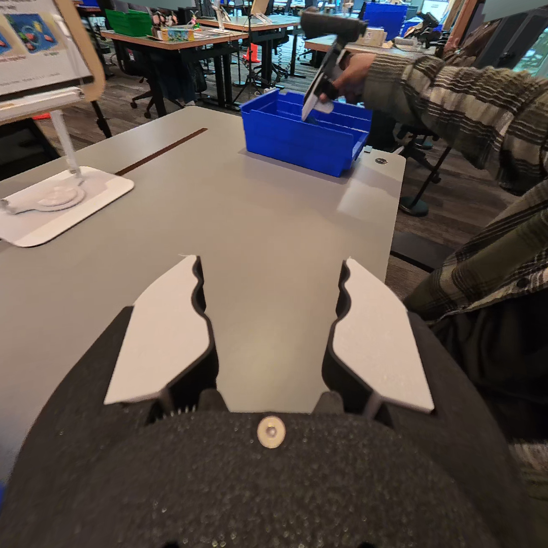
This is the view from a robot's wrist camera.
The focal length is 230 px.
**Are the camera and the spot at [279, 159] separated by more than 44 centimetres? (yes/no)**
Yes.

